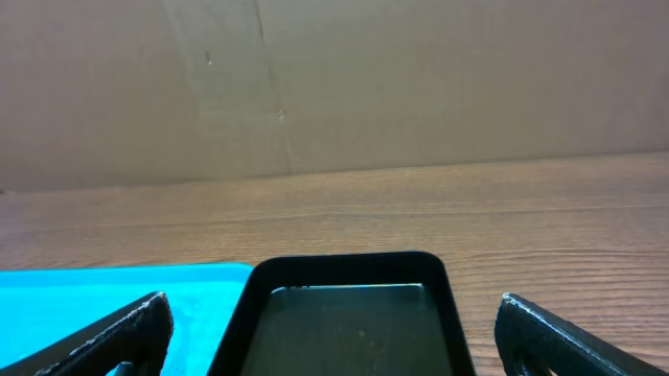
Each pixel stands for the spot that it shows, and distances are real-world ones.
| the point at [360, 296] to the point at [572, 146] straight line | 475 millimetres |
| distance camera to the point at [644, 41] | 486 millimetres |
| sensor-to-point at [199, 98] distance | 602 millimetres |
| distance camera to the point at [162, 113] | 624 millimetres |
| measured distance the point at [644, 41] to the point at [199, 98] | 699 millimetres |
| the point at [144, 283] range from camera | 404 millimetres |
